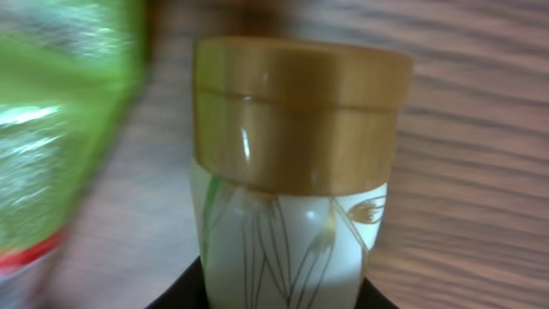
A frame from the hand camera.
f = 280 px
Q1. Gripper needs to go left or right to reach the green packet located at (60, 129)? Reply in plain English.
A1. From the hand's current position, the green packet located at (60, 129) is to the left.

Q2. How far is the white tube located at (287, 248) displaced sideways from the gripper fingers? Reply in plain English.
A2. Lining my fingers up with the white tube located at (287, 248) takes a sideways move of 0.4 centimeters to the right.

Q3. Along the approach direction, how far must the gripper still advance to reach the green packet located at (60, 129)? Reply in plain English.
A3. The remaining forward travel before the fingers are even with the green packet located at (60, 129) is 2.0 centimeters.

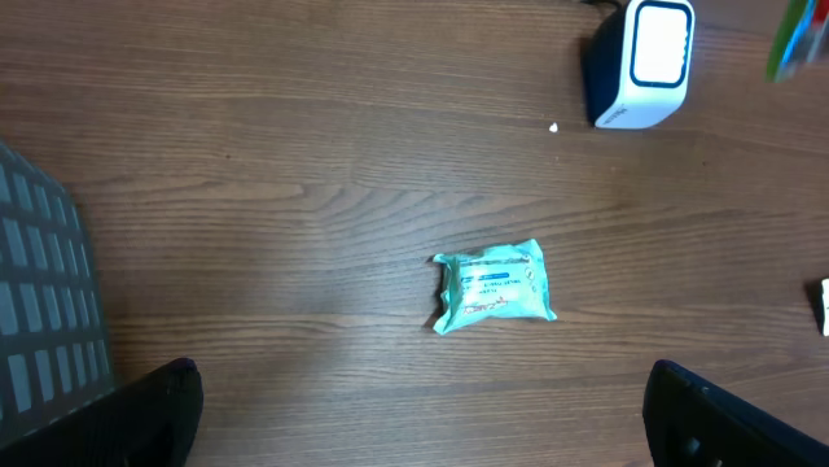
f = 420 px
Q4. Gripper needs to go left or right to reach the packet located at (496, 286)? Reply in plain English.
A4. From the hand's current position, the packet located at (496, 286) is to the right.

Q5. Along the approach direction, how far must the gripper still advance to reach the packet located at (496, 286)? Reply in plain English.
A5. The remaining forward travel before the fingers are even with the packet located at (496, 286) is 26.0 centimeters.

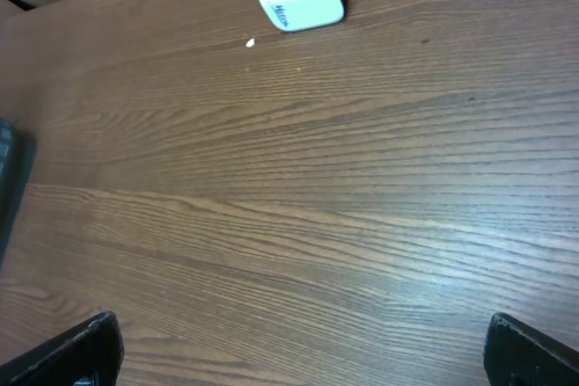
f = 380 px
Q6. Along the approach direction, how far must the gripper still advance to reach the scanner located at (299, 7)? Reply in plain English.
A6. The remaining forward travel before the fingers are even with the scanner located at (299, 7) is 38.8 centimeters.

